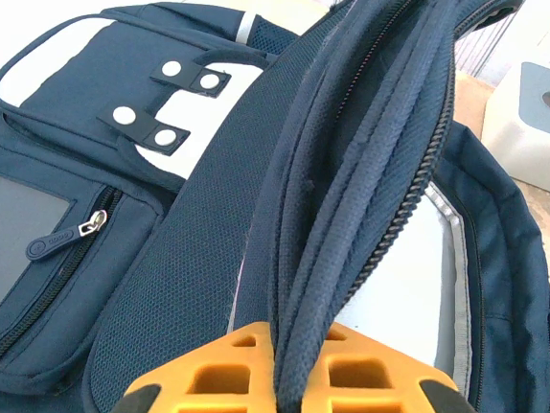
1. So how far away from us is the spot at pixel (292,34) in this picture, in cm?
34 cm
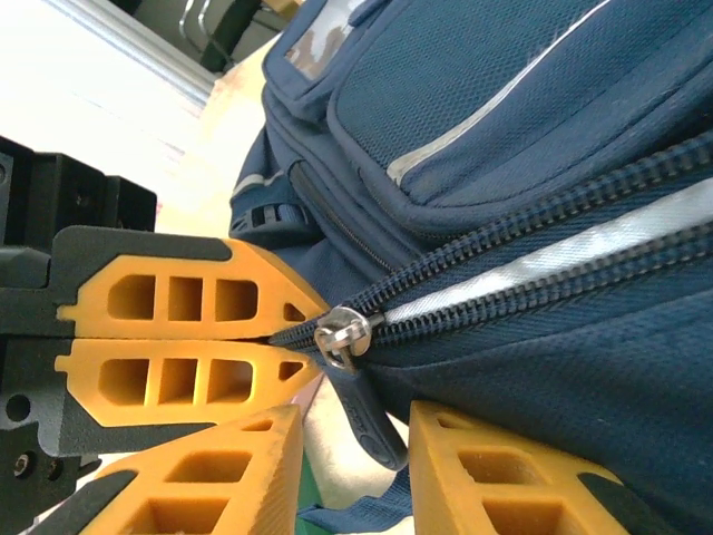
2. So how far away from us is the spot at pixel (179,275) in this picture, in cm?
11 cm
